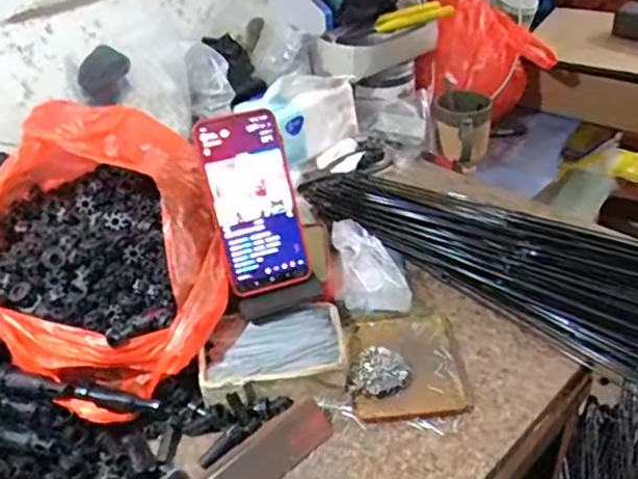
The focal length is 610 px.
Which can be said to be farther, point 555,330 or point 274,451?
point 555,330

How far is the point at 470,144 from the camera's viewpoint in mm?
902

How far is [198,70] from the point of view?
0.811 m

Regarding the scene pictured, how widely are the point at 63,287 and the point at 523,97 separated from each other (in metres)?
0.801

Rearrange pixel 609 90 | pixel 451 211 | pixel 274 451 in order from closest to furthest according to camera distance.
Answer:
pixel 274 451 → pixel 451 211 → pixel 609 90

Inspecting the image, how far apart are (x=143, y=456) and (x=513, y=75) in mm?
816

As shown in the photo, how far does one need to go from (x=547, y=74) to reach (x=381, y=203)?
462 millimetres

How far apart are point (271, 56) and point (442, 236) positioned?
0.390 metres

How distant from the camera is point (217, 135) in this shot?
55.4cm

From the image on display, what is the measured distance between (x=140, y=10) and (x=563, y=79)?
676 mm

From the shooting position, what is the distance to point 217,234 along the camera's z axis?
1.850ft

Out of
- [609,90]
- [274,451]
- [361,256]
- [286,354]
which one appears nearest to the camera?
[274,451]

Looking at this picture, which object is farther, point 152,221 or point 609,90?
point 609,90

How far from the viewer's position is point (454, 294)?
2.095 ft

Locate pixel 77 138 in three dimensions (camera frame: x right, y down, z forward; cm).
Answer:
(-21.8, -9.1, 55.1)

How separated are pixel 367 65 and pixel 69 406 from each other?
2.007 feet

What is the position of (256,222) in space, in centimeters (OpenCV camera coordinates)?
(-5.8, -1.5, 56.4)

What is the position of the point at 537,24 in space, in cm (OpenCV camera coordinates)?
(45.9, -45.1, 126.3)

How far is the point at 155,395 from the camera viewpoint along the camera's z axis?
20.77 inches

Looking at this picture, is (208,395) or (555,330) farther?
(555,330)

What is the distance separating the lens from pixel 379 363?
551mm

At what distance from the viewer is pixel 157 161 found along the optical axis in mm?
576

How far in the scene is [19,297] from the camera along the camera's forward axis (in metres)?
0.521
